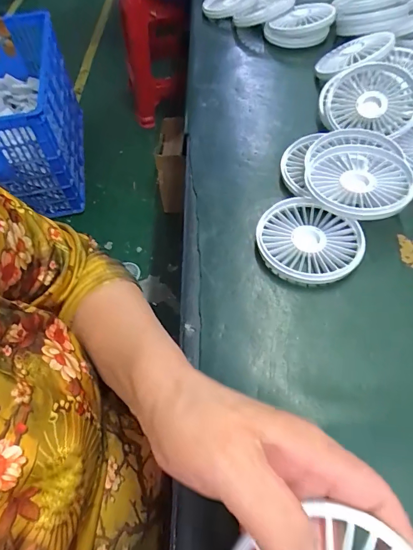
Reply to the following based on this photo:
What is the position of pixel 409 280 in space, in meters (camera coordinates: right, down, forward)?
(0.168, 0.005, 0.311)

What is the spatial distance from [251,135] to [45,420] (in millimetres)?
357

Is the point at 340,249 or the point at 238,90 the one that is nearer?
the point at 340,249

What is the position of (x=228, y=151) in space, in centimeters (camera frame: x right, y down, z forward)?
(2.4, -13.4, 40.5)

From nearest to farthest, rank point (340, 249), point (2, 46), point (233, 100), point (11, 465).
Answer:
point (11, 465), point (340, 249), point (233, 100), point (2, 46)

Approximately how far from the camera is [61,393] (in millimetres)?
215

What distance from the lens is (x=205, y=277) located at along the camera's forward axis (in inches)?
12.54

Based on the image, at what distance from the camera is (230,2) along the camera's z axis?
0.592 metres

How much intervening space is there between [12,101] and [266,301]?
139.8cm

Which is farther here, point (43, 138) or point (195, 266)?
point (43, 138)

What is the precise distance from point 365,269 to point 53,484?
0.887ft

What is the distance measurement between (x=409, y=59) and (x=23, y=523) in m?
0.574

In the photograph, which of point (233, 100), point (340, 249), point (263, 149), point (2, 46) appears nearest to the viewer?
point (340, 249)

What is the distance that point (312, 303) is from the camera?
0.304m

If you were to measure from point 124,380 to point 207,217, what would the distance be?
0.187 m

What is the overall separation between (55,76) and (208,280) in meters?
1.166

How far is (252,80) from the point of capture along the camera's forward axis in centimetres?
48.2

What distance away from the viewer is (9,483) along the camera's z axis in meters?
0.180

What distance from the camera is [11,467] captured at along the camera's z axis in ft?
0.600

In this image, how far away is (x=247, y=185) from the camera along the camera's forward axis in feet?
1.243

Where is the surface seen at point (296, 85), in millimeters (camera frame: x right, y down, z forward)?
(111, -234, 463)

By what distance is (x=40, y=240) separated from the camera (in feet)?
0.868

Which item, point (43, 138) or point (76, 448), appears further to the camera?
point (43, 138)
